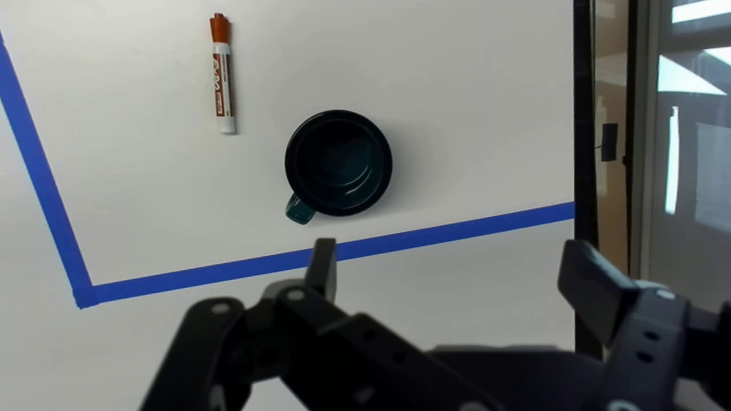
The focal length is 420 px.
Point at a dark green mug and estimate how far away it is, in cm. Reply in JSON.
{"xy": [338, 163], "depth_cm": 48.1}
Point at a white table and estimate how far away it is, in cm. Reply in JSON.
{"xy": [485, 115], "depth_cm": 49.5}
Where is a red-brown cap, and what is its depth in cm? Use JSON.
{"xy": [220, 28], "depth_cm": 42.7}
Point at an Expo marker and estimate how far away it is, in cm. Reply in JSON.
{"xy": [223, 80], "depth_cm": 43.9}
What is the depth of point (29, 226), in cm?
47.1
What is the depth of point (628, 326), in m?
0.10
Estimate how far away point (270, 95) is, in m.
0.46
